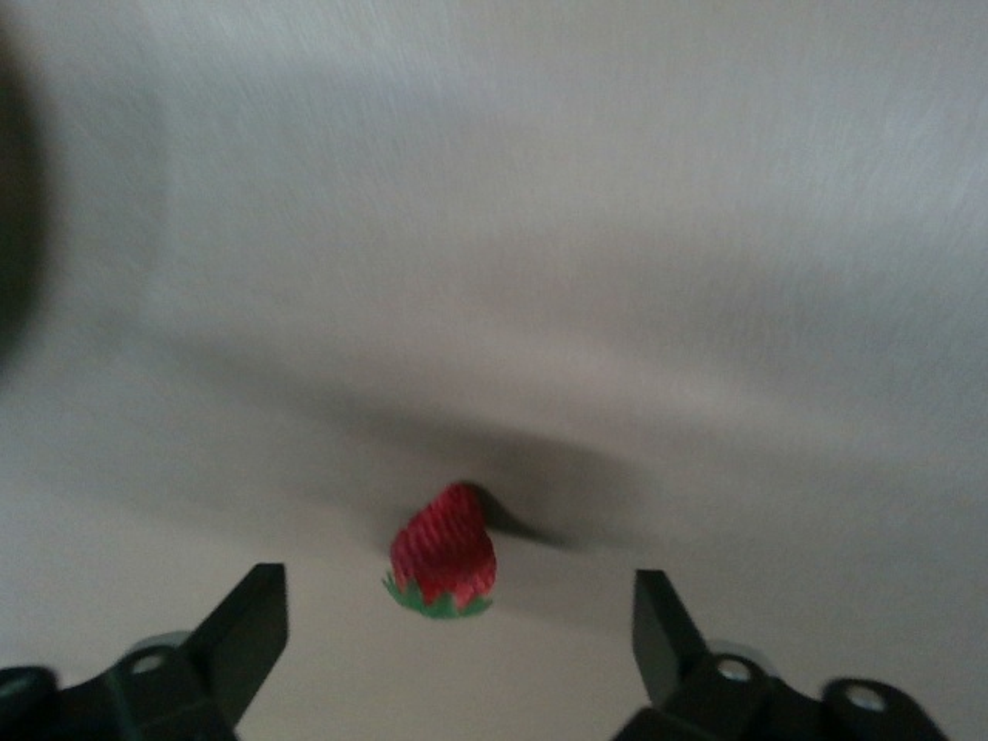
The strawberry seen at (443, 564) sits 12 millimetres from the gripper's fingertips.
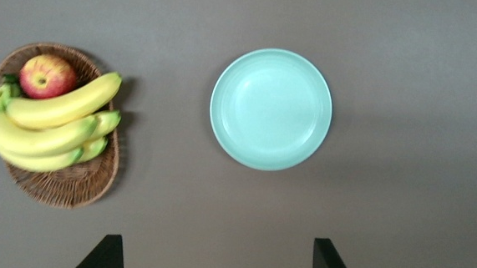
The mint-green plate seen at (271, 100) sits 406 millimetres from the gripper's fingertips.
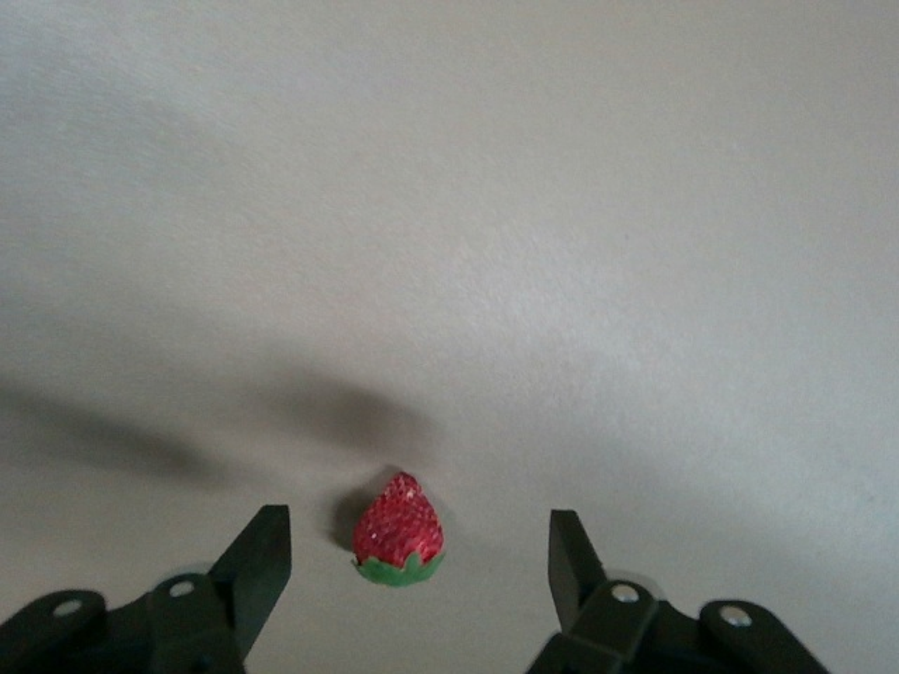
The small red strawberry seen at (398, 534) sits 19 millimetres from the gripper's fingertips.
